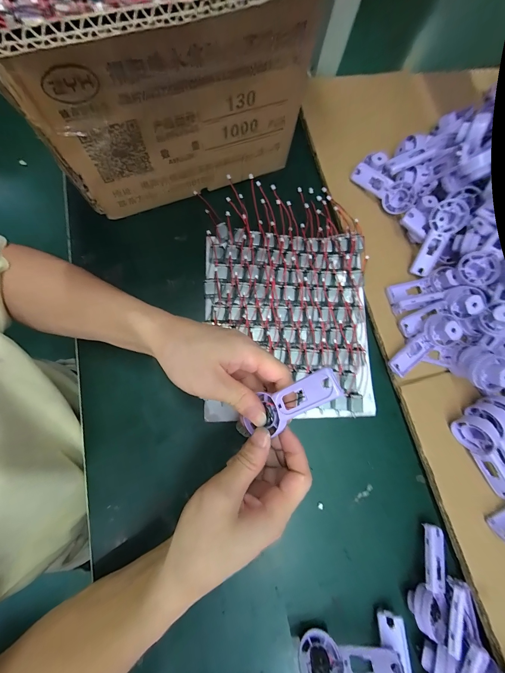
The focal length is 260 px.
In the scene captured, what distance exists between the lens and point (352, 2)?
13.79 inches

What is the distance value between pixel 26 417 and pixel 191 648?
0.286 meters

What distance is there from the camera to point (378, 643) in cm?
25.2

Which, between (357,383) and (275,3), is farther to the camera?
(357,383)

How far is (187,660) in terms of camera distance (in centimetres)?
25.5

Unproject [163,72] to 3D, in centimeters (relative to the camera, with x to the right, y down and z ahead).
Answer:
(-7.6, -22.3, 21.6)

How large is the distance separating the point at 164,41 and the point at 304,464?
350 mm

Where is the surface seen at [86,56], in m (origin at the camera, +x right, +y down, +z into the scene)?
(-0.122, -0.206, 0.188)

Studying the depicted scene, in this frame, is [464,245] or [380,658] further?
[464,245]

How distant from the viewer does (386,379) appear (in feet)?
1.094

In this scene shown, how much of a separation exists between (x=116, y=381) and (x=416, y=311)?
377 millimetres

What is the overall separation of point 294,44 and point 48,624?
0.554m

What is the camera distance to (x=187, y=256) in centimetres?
35.0

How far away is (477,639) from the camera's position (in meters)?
0.259

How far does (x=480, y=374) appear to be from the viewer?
287 millimetres

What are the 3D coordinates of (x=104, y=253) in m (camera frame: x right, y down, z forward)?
(-0.197, -0.111, 0.340)

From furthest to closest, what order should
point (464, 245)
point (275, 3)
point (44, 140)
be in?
1. point (464, 245)
2. point (44, 140)
3. point (275, 3)

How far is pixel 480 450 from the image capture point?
28.6 centimetres

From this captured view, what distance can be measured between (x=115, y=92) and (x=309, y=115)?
0.320 m

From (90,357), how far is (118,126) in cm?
23.6

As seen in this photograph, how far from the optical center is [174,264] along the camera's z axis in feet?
1.137

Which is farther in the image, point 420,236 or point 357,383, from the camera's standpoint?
point 420,236

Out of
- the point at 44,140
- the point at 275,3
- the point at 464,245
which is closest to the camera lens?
the point at 275,3
